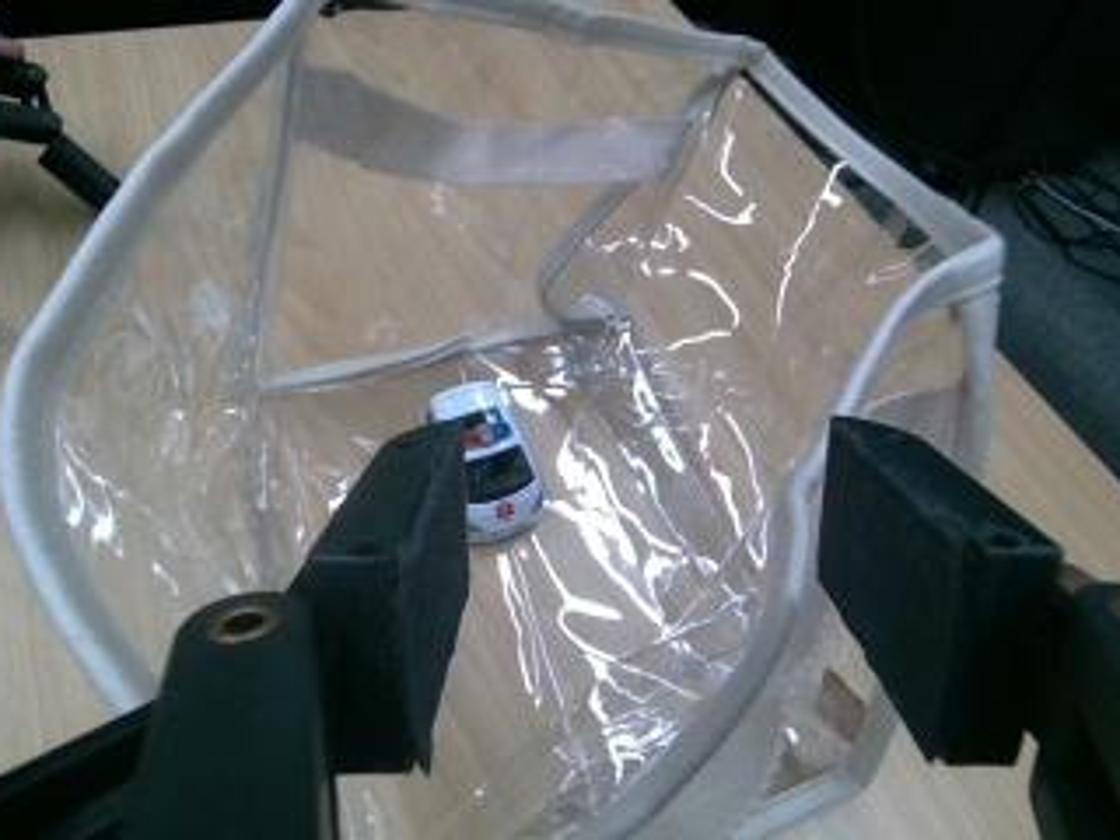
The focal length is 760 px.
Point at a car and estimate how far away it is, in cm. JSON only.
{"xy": [505, 488], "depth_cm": 30.4}
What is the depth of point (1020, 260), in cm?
151.2
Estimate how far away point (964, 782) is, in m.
0.294
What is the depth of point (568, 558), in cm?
31.9
